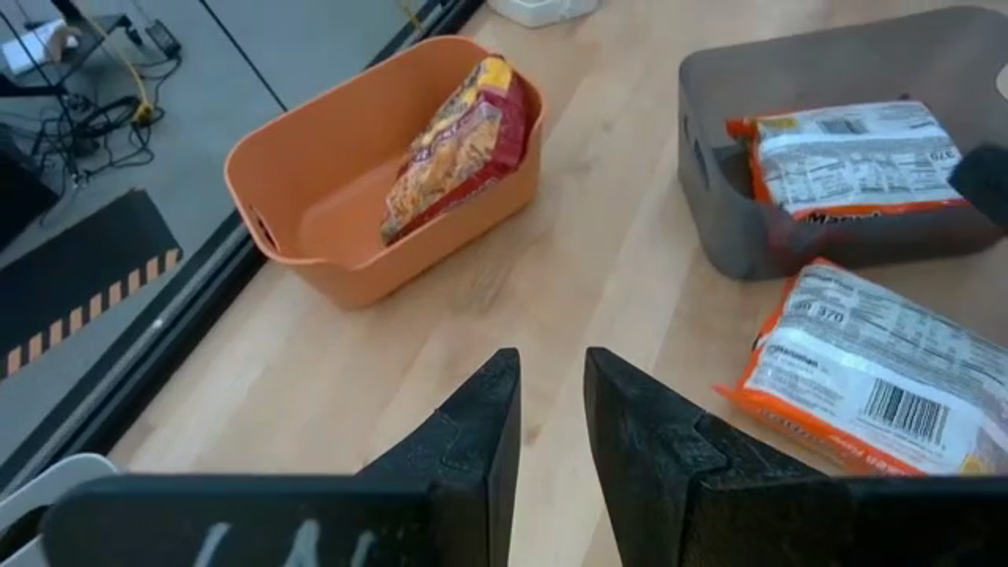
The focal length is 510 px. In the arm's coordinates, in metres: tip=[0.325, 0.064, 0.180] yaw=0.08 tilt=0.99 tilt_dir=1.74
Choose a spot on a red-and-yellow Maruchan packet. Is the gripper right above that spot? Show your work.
Red-and-yellow Maruchan packet: at (876, 380)
Where the gripper would land: (579, 540)
Offset right in the picture ≈ 0.149 m
Offset up in the picture ≈ 0.060 m
Picture right, in the arm's axes = (cos(yaw), sin(yaw)) = (cos(0.08), sin(0.08)) = (0.997, 0.080)
Picture up, in the arm's axes = (-sin(yaw), cos(yaw)) = (-0.080, 0.997)
Move = offset right × picture right + offset up × picture up = 0.149 × (0.997, 0.080) + 0.060 × (-0.080, 0.997) = (0.144, 0.072) m
Target = tip + move = (0.325, 0.064) + (0.144, 0.072) = (0.469, 0.136) m
Distance to move = √(0.144² + 0.072²) = 0.161 m
Lined up (within 0.02 m)? 0.161 ≥ 0.02, so no
